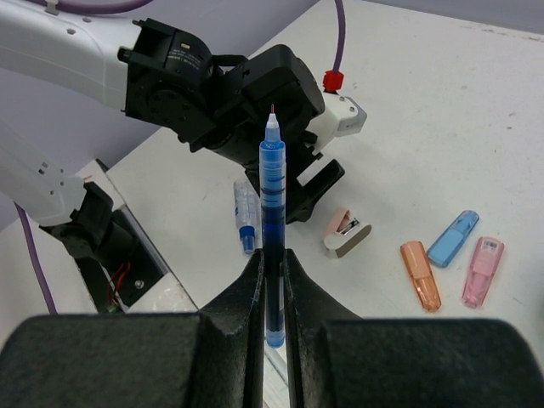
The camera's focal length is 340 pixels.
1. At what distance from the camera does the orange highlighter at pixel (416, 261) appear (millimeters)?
Roughly 396 millimeters
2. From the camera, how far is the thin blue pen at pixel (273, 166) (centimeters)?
Roughly 11.8 centimeters
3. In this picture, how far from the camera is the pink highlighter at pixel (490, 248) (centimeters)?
Roughly 37.9 centimeters
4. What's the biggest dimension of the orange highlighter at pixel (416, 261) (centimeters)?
Roughly 8.6 centimeters
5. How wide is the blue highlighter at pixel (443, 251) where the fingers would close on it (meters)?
Roughly 0.025 meters
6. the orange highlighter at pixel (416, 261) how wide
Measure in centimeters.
Roughly 2.4 centimeters
